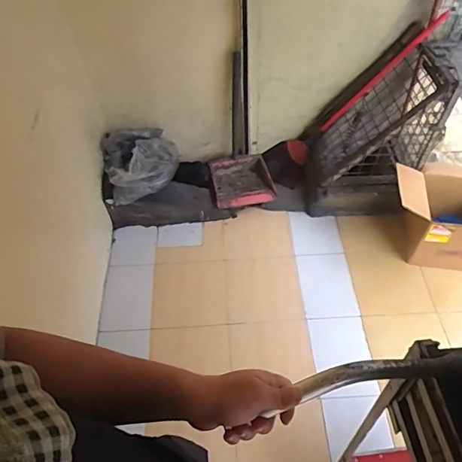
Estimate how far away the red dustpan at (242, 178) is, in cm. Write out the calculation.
Edges: (212, 187), (270, 175)
Physical span ≈ 27.1 cm
Span in the image = √((270 − 212)² + (187 − 175)²) = 59 px
Focal length ≈ 430 px
Distance from the camera = focal length × physical span ÷ span in the image = 430 × 27.1 ÷ 59 = 197.5 cm
